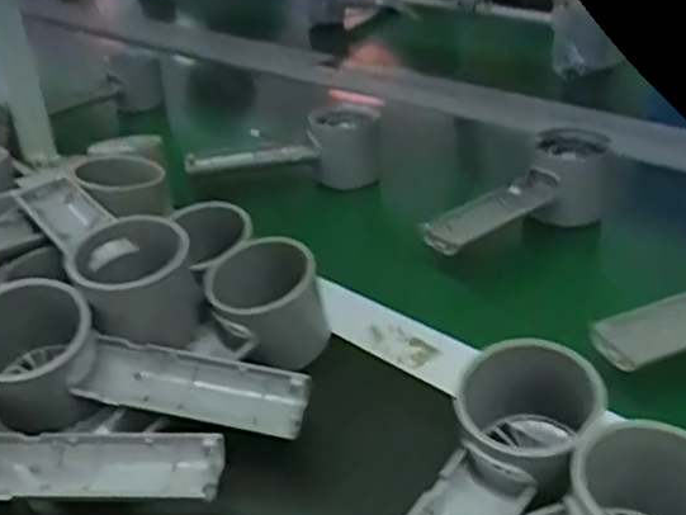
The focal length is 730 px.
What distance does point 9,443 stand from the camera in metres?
0.33

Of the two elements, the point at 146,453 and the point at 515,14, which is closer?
the point at 146,453

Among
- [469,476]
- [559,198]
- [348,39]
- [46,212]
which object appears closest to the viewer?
[469,476]

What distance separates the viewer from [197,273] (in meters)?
0.39

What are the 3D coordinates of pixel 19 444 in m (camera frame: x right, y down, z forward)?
(-0.143, 0.082, 0.325)

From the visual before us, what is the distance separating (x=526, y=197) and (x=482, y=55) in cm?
64.3

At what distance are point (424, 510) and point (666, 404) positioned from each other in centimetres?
21.4

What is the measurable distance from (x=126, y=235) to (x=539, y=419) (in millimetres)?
223

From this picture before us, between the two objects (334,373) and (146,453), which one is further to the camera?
(334,373)

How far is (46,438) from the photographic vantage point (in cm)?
32.5

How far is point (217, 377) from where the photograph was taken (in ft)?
1.15

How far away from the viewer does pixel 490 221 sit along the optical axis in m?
0.49

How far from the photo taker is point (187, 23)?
1368mm

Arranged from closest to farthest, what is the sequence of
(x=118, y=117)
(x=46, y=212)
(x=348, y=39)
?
(x=46, y=212)
(x=118, y=117)
(x=348, y=39)

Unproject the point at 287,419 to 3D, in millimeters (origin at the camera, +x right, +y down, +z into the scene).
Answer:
(-25, 74, 336)

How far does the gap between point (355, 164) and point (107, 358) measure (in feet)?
0.89

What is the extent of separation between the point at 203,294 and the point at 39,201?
12.9 centimetres

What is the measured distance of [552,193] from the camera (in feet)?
1.67

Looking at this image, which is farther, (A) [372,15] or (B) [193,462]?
(A) [372,15]

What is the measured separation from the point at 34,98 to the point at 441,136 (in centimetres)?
58.2

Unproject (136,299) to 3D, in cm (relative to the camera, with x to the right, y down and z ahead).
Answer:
(-9.8, 2.0, 34.8)

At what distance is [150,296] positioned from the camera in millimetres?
348

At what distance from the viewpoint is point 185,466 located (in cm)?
31.8
